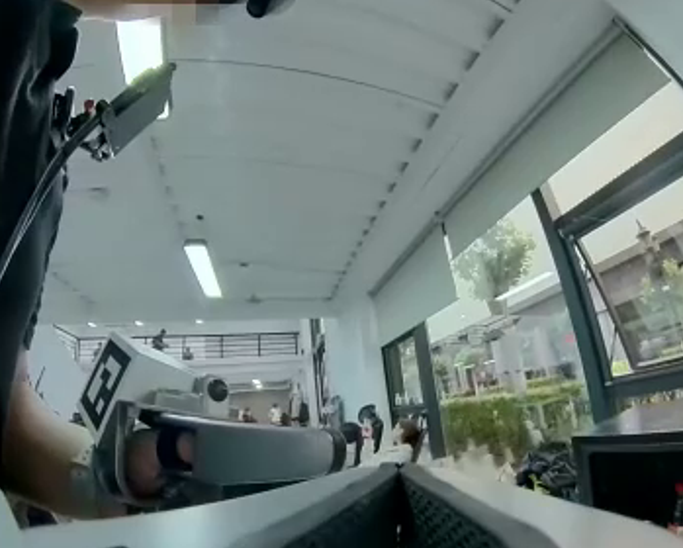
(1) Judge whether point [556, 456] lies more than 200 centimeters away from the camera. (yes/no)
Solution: No
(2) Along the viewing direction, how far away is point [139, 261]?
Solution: Approx. 294.1 centimeters
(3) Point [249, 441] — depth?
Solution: Approx. 13.6 centimeters
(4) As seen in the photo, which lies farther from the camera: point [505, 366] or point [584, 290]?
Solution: Point [505, 366]
